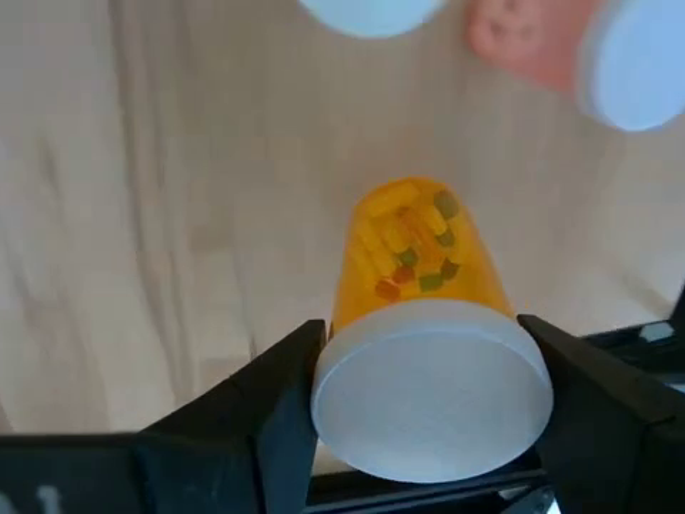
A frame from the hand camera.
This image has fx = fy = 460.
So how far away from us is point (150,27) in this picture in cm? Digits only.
15.4
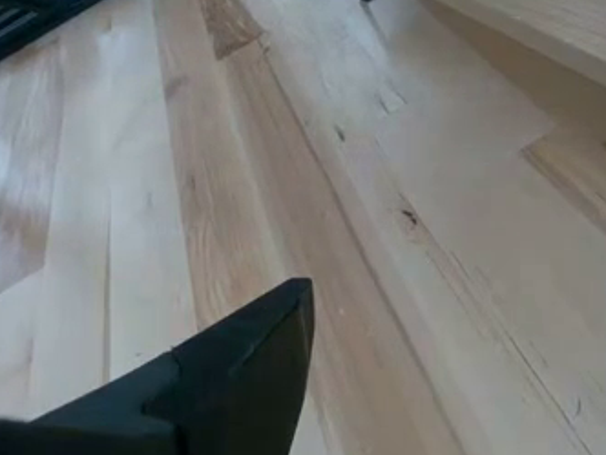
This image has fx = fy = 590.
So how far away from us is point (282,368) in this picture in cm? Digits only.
9.0
